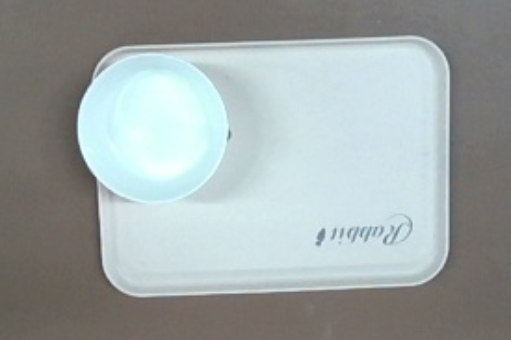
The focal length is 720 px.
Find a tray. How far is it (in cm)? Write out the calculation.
Pixel: (327, 196)
Opposite edges: (270, 43), (279, 290)
Span in pixels = √((279 - 270)² + (290 - 43)²) = 247 px
True span ≈ 21.8 cm
Depth = focal length · true span / span in pixels = 720 · 21.8 / 247 = 63.5 cm
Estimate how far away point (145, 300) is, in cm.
64.5
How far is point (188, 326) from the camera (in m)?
0.65
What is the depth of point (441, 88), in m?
0.62
